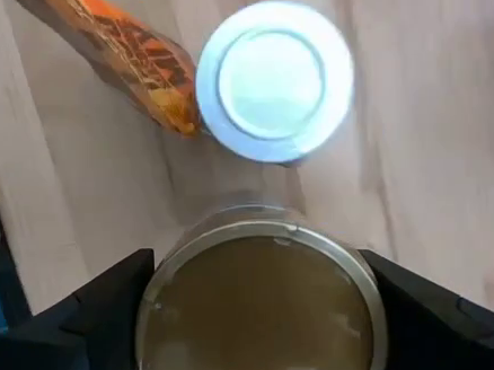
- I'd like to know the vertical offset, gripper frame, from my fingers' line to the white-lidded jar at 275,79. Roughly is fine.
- Up by 52 mm
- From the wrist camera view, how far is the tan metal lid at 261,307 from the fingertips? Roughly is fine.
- 30 mm
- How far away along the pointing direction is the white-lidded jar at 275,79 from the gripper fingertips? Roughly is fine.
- 13 mm
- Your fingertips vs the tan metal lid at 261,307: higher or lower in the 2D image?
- Higher
